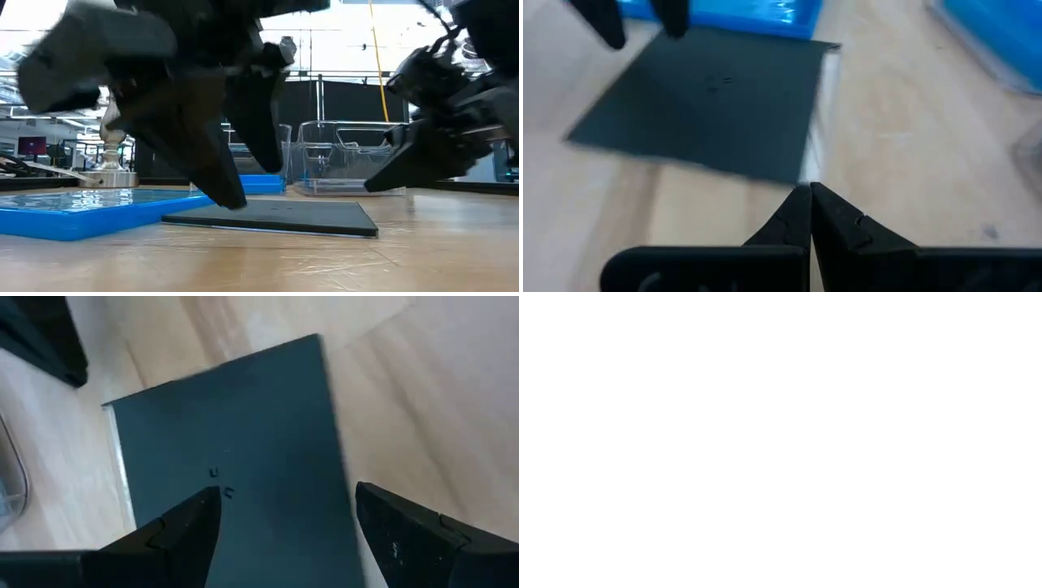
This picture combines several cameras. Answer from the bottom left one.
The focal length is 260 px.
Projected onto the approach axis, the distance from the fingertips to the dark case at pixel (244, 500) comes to 2.0 centimeters.
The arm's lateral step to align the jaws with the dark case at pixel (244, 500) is 1.9 centimeters to the left.
